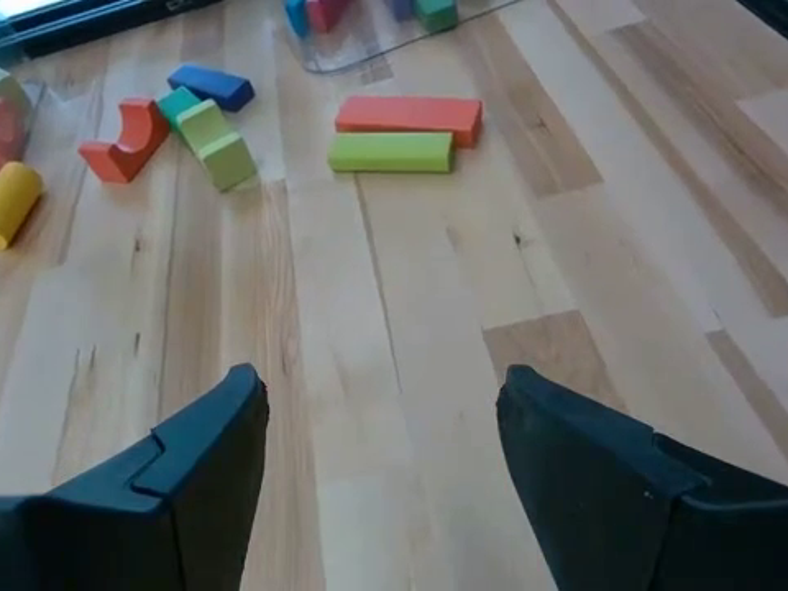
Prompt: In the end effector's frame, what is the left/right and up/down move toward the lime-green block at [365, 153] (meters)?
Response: Move the gripper 0.01 m right and 0.03 m up.

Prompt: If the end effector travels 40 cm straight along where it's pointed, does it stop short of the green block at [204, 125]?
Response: no

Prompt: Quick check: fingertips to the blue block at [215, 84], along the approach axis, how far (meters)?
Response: About 0.34 m, forward only.

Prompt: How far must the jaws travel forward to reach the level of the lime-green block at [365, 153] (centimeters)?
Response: About 24 cm, forward only.

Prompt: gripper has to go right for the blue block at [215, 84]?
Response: no

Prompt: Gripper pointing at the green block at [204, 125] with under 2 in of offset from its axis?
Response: no

